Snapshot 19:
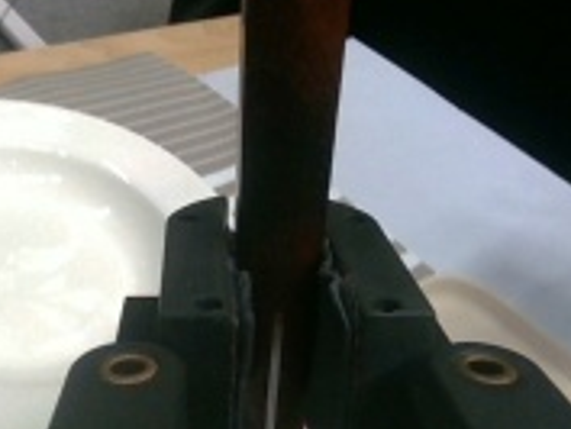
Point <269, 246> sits 3 in from the camera.
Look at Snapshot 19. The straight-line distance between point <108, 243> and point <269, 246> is 11 in.
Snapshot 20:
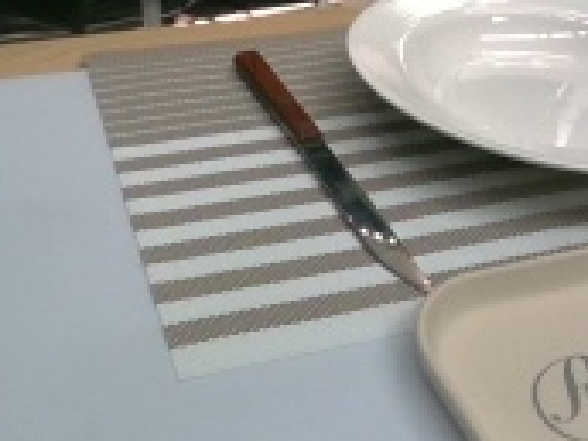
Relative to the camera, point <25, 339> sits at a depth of 10 in.
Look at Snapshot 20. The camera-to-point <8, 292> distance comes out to 11 in.
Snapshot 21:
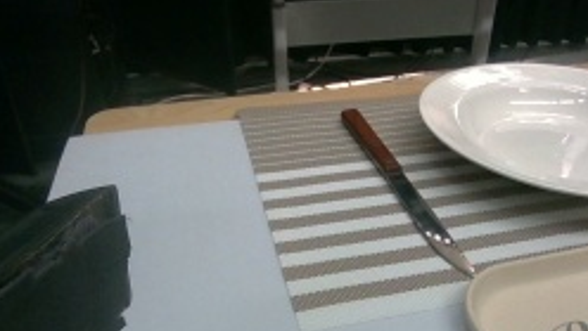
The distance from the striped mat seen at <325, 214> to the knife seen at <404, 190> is 2 in.
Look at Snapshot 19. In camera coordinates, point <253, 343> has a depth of 4 in.
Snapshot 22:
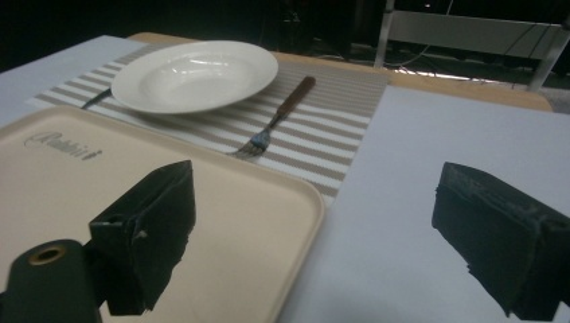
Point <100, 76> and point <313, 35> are 73 in apart.
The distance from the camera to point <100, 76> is 18 in.
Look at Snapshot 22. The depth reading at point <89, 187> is 11 in.
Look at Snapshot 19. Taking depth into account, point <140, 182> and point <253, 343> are 12 in apart.
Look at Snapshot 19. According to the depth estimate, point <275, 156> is 3 in from the camera.
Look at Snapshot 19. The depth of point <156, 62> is 21 in.
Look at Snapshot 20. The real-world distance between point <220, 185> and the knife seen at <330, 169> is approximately 2 in.
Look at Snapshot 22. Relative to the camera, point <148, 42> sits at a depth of 23 in.
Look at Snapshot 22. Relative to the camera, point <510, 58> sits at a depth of 68 in.
